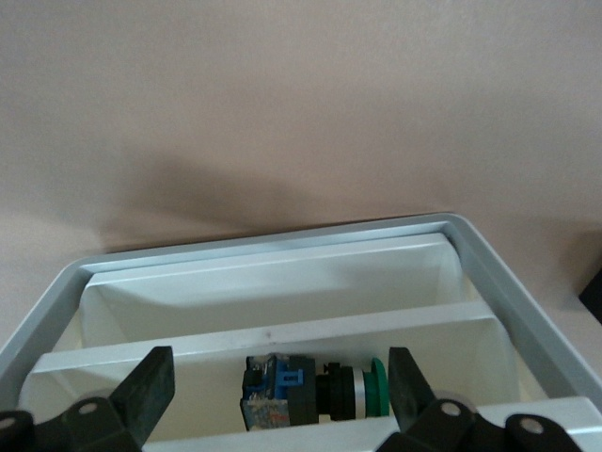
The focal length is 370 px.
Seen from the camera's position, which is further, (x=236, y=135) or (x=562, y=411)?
(x=236, y=135)

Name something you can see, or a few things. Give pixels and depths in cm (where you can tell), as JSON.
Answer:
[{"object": "green-capped button", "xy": [315, 391], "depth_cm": 19.2}, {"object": "white drawer tray", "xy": [282, 326]}]

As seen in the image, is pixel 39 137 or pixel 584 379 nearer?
pixel 584 379

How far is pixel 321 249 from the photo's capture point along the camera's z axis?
0.251 meters

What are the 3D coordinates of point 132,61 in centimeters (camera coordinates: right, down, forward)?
(-9.4, -9.2, 19.9)

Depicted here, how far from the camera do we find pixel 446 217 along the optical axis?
0.830 ft

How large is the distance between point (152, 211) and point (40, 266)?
10.8 cm

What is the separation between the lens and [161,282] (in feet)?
0.831

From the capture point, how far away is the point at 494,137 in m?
0.227

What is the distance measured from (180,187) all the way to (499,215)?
0.735 feet

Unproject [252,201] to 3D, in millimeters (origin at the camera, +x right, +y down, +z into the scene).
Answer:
(-35, -19, 250)

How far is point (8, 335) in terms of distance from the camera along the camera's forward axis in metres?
0.321

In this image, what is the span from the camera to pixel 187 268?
9.91 inches

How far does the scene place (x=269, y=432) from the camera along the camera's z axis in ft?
0.499

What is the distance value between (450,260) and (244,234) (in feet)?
0.475

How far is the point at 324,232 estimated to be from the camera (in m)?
0.255

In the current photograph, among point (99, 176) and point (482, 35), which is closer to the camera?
point (482, 35)

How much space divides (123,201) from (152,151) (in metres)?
0.045
